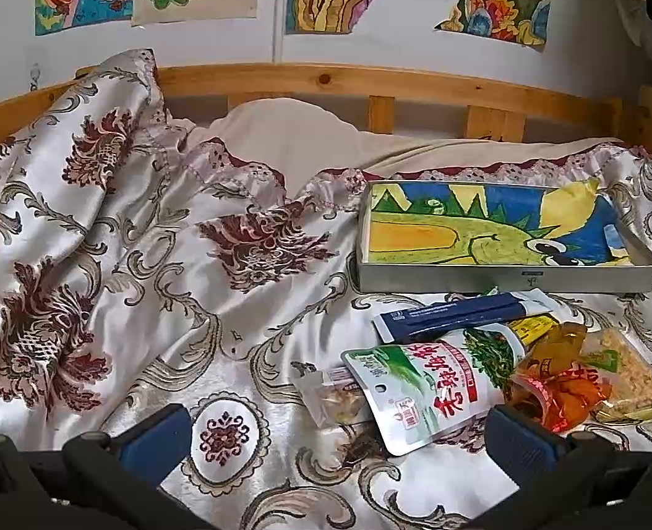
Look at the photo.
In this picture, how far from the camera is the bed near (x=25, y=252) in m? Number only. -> 0.318
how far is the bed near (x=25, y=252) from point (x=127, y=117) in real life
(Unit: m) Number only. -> 0.306
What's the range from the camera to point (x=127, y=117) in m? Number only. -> 0.559
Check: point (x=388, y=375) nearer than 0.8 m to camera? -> Yes
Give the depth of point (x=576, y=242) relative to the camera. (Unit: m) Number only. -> 0.540
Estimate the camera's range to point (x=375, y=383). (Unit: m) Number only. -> 0.309
